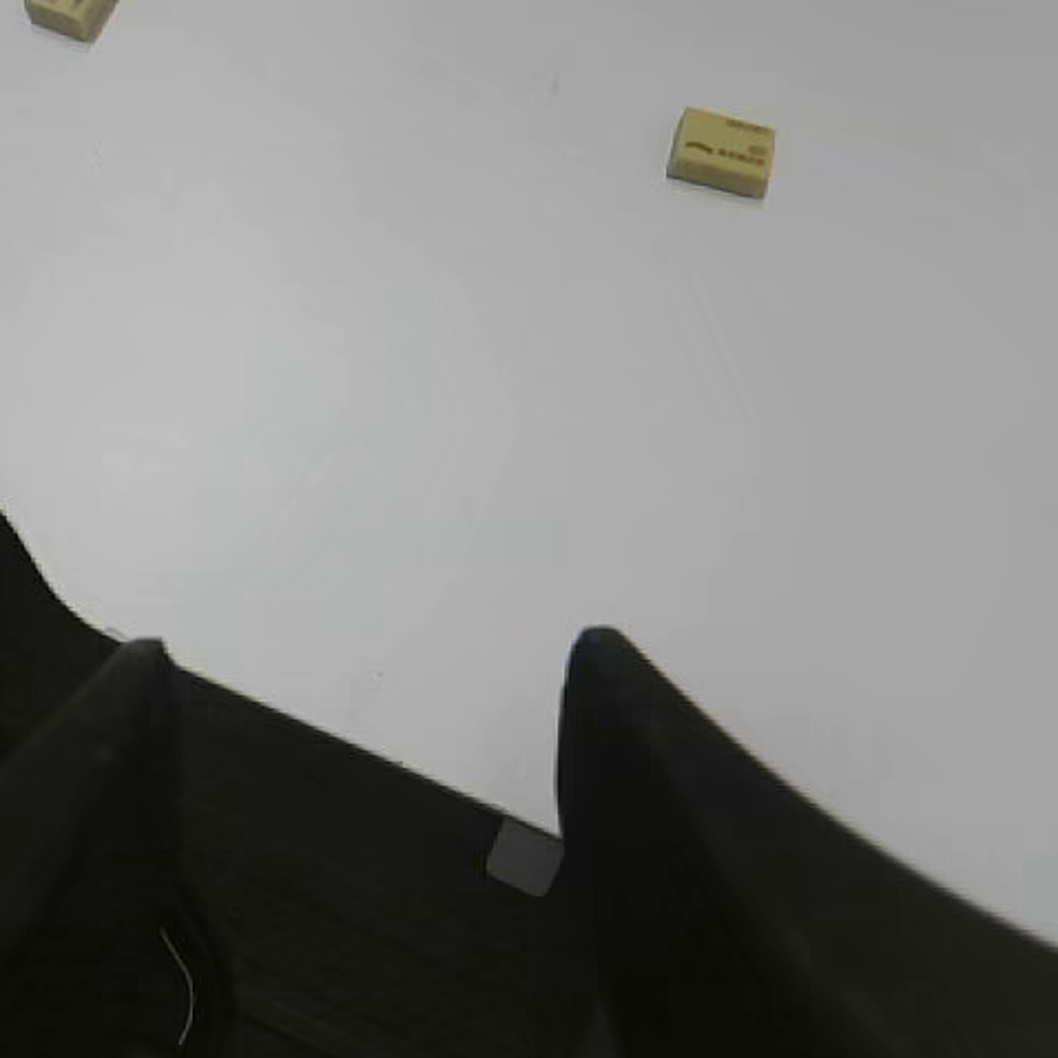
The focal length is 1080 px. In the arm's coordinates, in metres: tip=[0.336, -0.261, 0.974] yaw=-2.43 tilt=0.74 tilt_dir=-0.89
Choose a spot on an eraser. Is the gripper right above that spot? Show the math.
Eraser: at (722, 153)
Spot straight below the gripper: (334, 825)
Gap right in the image ≈ 0.124 m
Gap up in the image ≈ 0.202 m
Image right, in the arm's axes = (cos(yaw), sin(yaw)) = (cos(-2.43), sin(-2.43)) = (-0.757, -0.653)
Image up, in the arm's axes = (-sin(yaw), cos(yaw)) = (0.653, -0.757)
Move = gap right × image right + gap up × image up = 0.124 × (-0.757, -0.653) + 0.202 × (0.653, -0.757) = (0.038, -0.234) m
New position = tip + move = (0.336, -0.261) + (0.038, -0.234) = (0.374, -0.495) m
Length of the move = √(0.038² + (-0.234)²) = 0.237 m
Lined up (within 0.02 m)? 0.237 ≥ 0.02, so no
